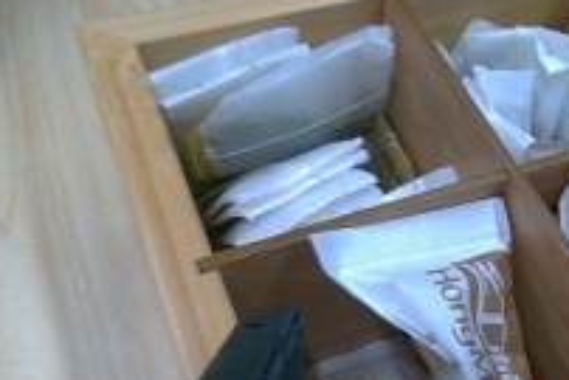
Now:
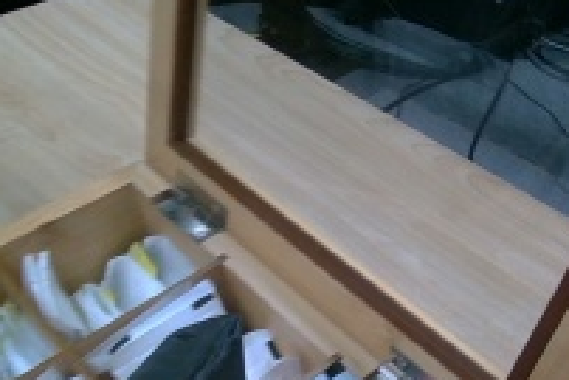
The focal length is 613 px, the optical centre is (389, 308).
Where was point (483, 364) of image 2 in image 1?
out of view
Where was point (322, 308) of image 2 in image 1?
out of view
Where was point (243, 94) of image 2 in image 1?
out of view
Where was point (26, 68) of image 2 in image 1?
out of view
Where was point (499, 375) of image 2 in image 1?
out of view
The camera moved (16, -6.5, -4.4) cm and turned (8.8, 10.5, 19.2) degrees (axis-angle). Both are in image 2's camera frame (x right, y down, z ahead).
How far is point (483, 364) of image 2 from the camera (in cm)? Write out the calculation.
Match in image 1: out of view, so can't triangulate
Depth ≈ 20.9 cm
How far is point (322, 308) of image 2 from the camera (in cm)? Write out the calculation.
Match in image 1: out of view, so can't triangulate
Depth ≈ 23.9 cm
